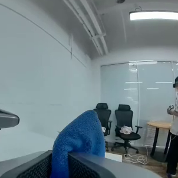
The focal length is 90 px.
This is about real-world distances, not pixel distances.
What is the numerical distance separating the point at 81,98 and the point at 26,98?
1.350m

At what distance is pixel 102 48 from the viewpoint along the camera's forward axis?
108.91 inches

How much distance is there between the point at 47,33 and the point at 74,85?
104.3 cm

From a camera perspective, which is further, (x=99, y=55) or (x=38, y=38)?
(x=99, y=55)

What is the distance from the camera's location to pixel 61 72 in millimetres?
1440

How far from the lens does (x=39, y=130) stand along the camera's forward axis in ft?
2.918

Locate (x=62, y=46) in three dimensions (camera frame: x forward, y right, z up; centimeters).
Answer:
(154.9, -43.7, 79.4)

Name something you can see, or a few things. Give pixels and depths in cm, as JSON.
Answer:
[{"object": "black chairs", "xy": [125, 119], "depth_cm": 228.8}]

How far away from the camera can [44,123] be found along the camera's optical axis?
97.8 centimetres

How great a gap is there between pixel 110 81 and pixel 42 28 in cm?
221.1

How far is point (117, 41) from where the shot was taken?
9.460ft

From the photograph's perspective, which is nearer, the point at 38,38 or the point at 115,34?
the point at 38,38

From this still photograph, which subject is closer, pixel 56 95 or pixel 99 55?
pixel 56 95

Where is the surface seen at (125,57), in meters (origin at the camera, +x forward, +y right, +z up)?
(2.759, 1.109, 0.957)

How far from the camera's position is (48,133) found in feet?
3.301

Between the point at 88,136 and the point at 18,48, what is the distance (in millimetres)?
1108

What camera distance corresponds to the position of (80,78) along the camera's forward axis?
210.7 centimetres

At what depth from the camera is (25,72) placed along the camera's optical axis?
813mm
